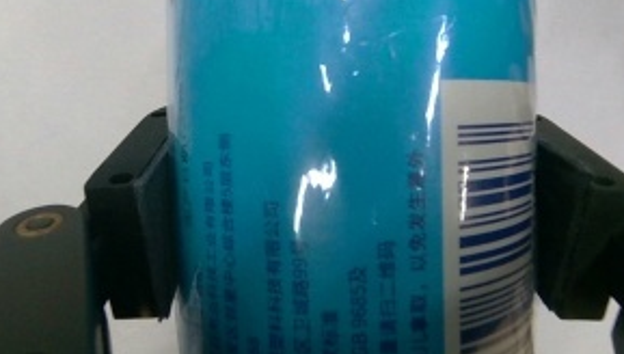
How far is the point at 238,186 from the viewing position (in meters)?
0.070

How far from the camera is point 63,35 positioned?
0.625 ft

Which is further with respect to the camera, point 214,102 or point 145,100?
point 145,100

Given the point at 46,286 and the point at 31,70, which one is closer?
the point at 46,286

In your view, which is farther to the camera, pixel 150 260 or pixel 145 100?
pixel 145 100

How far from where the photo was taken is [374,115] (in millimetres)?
65

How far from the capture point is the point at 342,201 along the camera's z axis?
66 millimetres

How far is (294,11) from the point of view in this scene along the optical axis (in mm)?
64

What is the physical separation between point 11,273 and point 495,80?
0.074m

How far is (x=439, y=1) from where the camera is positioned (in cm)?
6.4

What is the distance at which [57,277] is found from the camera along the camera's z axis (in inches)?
2.49

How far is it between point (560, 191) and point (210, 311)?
0.211ft

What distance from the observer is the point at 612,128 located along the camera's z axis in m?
0.211

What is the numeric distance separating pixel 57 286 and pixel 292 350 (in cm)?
3.3

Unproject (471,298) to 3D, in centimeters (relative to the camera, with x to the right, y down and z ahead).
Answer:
(2.4, 1.8, 7.2)

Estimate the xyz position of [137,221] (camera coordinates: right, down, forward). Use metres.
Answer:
(-0.028, 0.007, 0.076)

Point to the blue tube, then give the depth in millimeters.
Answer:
[337, 158], 66 millimeters

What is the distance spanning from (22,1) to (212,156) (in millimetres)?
172
